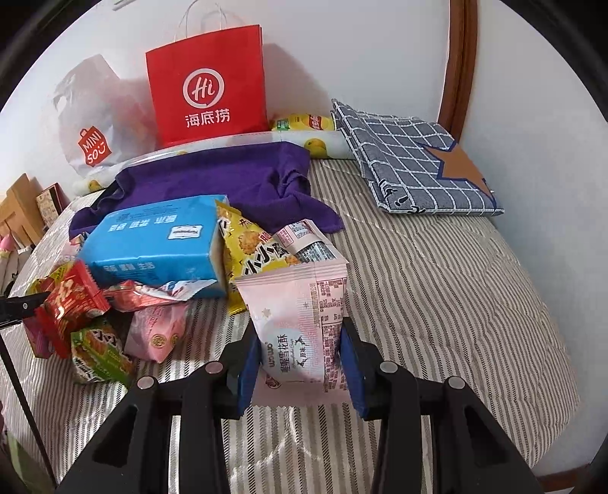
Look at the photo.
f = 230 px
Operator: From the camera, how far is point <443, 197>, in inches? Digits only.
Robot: 10.8
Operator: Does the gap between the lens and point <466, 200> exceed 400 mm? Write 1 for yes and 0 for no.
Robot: 0
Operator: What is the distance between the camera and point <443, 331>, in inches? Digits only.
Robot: 6.6
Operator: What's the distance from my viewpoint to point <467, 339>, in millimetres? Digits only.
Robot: 161
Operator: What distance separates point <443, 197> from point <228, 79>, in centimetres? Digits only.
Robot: 40.9
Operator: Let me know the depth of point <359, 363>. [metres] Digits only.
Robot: 0.081
